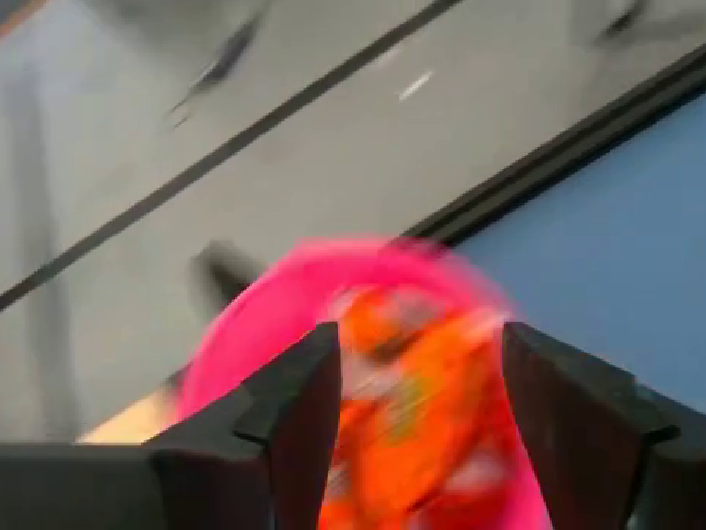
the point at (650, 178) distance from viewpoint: 27.3 centimetres
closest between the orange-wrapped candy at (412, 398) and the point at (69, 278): the orange-wrapped candy at (412, 398)
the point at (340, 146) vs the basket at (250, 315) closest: the basket at (250, 315)
